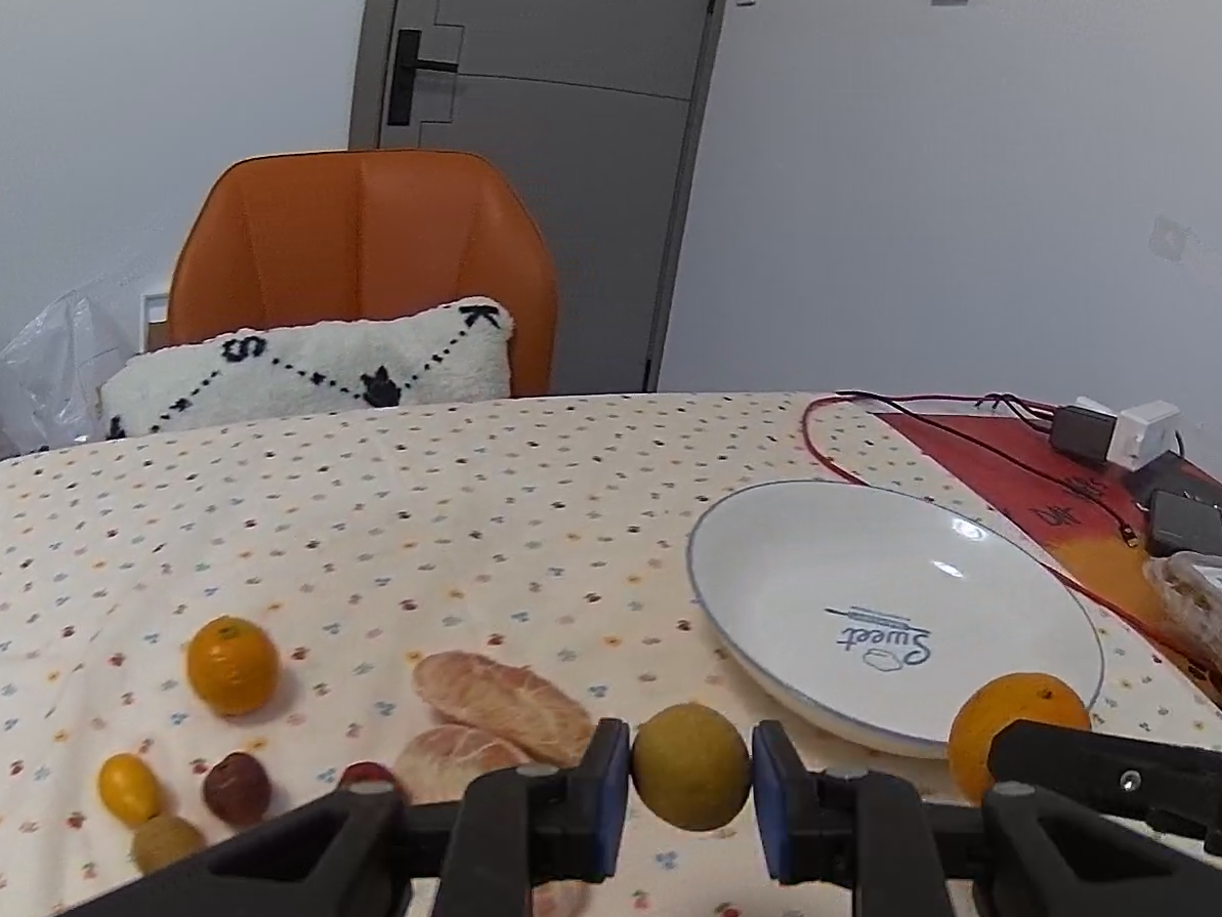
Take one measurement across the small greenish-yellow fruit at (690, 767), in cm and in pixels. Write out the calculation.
Actual span ≈ 2.5 cm
Opposite edges: (690, 703), (690, 830)
Span in pixels = 830 − 703 = 127 px
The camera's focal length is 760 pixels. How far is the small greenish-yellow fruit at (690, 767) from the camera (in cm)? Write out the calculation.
Depth = focal length × actual span ÷ span in pixels = 760 × 2.5 ÷ 127 = 15.0 cm
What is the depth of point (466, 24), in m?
1.385
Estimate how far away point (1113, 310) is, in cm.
90.3
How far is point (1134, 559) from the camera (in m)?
0.522
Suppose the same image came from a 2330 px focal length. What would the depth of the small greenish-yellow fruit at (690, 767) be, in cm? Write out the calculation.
Depth = focal length × actual span ÷ span in pixels = 2330 × 2.5 ÷ 127 = 45.9 cm
